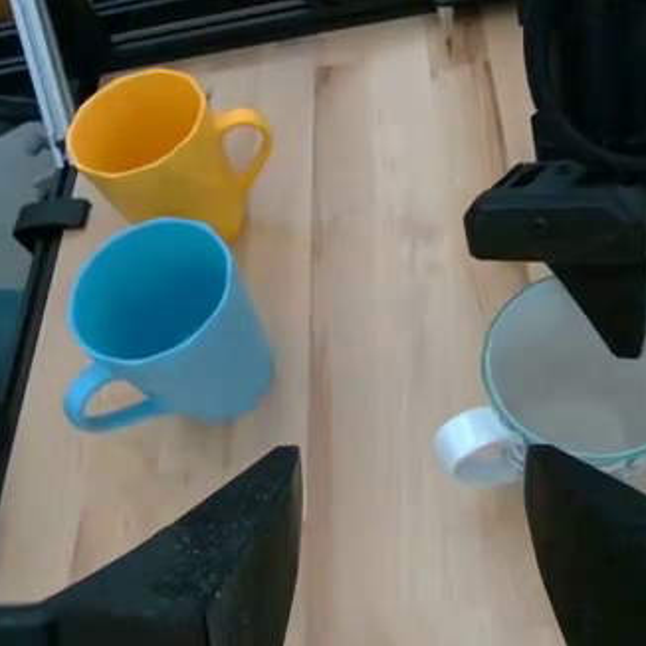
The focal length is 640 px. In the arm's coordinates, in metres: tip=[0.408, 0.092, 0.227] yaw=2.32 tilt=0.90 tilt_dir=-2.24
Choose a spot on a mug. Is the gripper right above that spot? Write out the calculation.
Mug: at (599, 385)
Going straight down, the gripper lands at: (475, 639)
Error right in the image ≈ 0.067 m
Error up in the image ≈ 0.098 m
Image right, in the arm's axes = (cos(yaw), sin(yaw)) = (cos(2.32), sin(2.32)) = (-0.681, 0.732)
Image up, in the arm's axes = (-sin(yaw), cos(yaw)) = (-0.732, -0.681)
Move = error right · image right + error up · image up = 0.067 · (-0.681, 0.732) + 0.098 · (-0.732, -0.681) = (-0.117, -0.018) m
New position = tip + move = (0.408, 0.092) + (-0.117, -0.018) = (0.291, 0.074) m
Distance to move = √((-0.117)² + (-0.018)²) = 0.118 m
Lined up (within 0.02 m)? 0.118 ≥ 0.02, so no
